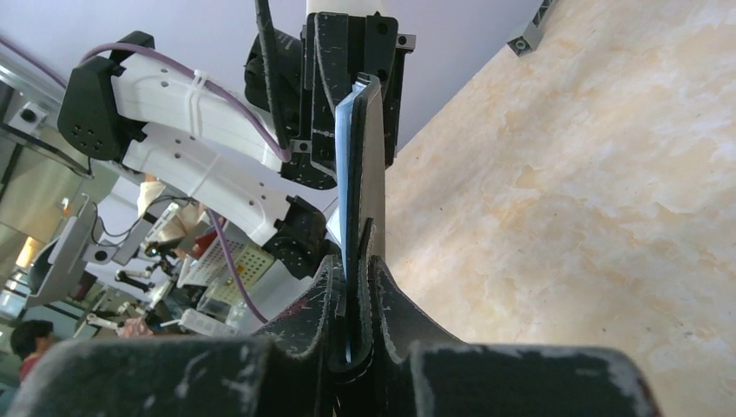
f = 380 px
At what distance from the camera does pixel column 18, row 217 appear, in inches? Approximately 148.9 in.
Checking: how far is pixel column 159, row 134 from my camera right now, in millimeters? Close to 430 mm.
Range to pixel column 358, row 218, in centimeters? Pixel column 358, row 218 sits about 11.2 cm away.
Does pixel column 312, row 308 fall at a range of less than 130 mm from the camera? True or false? True
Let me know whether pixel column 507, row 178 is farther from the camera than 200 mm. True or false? True
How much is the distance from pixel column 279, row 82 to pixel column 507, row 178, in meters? About 0.264 m, straight-line.
